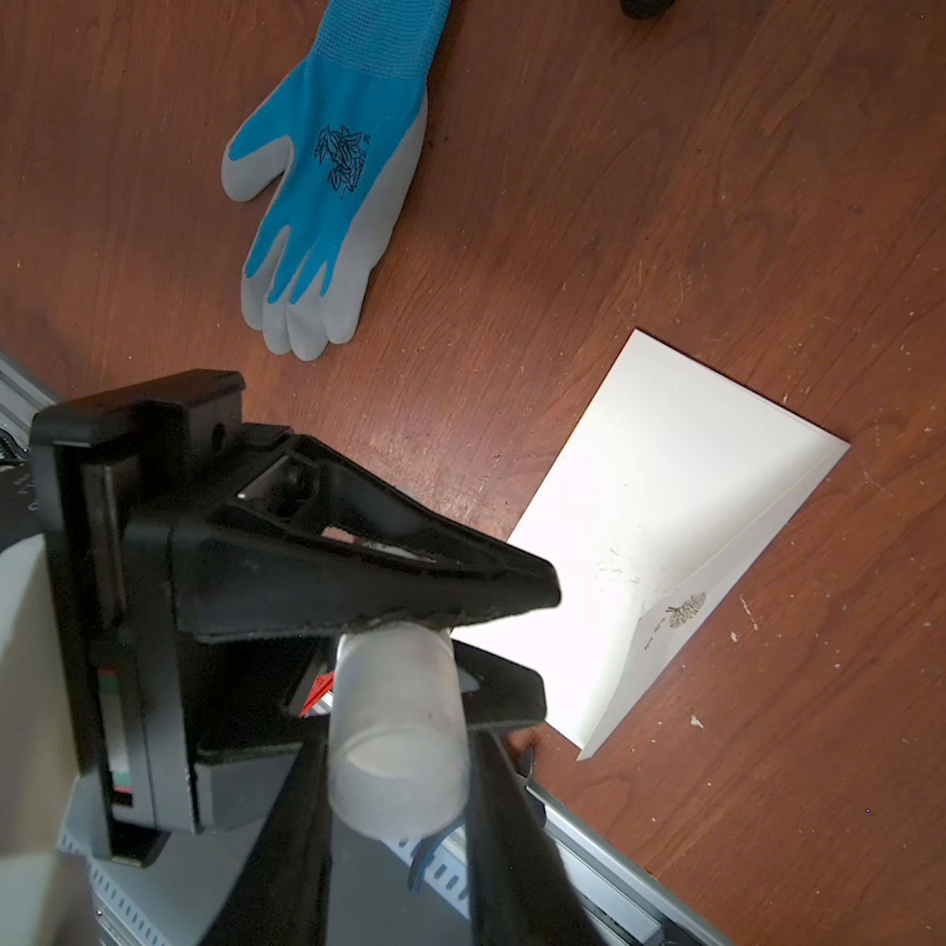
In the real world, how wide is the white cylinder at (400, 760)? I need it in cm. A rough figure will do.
That'd be about 2 cm.
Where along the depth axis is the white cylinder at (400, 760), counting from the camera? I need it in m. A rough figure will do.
Close to 0.08 m.
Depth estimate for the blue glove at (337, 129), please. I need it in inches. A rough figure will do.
Close to 12 in.
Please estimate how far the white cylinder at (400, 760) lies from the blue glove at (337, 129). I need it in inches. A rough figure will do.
The distance is about 13 in.
